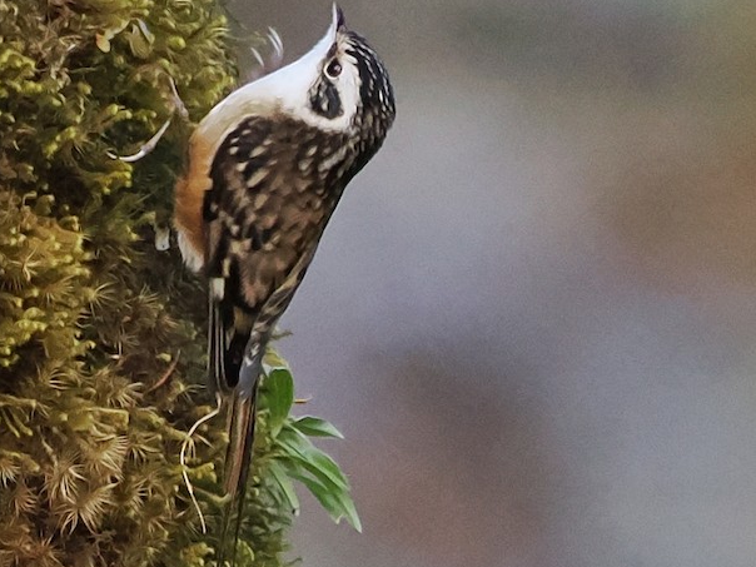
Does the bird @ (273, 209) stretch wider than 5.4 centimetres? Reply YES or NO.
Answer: NO
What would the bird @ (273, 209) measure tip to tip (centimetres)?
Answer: 12.3
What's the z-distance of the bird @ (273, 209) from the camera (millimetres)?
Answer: 387
